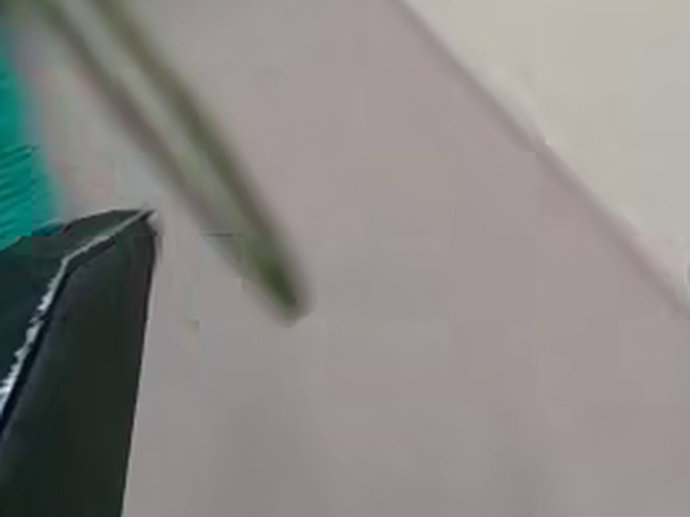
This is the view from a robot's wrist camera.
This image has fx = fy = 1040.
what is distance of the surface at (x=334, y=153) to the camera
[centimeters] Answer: 31.6 centimeters
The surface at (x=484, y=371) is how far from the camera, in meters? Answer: 0.289 meters
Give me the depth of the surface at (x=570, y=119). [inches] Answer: 13.9 inches
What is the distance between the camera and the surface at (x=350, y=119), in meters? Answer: 0.326 meters
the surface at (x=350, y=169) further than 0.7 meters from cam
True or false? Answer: false
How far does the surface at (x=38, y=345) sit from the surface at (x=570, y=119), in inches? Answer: 12.0 inches
